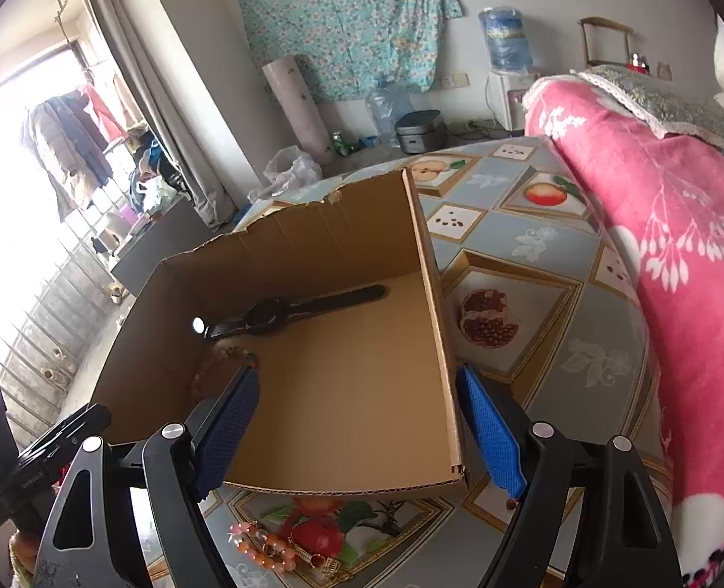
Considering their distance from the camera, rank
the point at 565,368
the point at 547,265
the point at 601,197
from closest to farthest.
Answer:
the point at 565,368, the point at 547,265, the point at 601,197

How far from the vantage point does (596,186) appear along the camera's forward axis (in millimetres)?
306

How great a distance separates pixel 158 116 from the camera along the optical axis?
1230 mm

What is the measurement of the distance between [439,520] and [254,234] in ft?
0.975

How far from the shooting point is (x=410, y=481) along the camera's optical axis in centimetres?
18.0

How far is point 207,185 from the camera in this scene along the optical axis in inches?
64.67

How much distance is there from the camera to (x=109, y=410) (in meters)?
0.208

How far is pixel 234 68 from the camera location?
1372 millimetres

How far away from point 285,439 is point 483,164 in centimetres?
43.2

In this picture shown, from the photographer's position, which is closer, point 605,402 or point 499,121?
point 605,402

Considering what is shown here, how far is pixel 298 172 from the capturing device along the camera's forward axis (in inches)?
61.49

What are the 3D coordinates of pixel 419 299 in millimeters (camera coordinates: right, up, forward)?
(54, -5, 283)

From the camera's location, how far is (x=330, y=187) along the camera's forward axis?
50.9cm

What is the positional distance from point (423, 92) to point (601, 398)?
1911 millimetres

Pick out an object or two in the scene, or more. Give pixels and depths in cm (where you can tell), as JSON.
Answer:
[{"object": "loose pink-and-orange beaded bracelet", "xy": [263, 547]}, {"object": "bench", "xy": [553, 341], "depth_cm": 19.5}, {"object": "pink floral blanket", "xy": [656, 224]}]

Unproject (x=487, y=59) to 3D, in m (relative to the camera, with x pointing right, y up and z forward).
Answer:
(0.745, 1.379, 1.272)

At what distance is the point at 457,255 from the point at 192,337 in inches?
13.19

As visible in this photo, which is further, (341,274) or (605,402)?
(341,274)
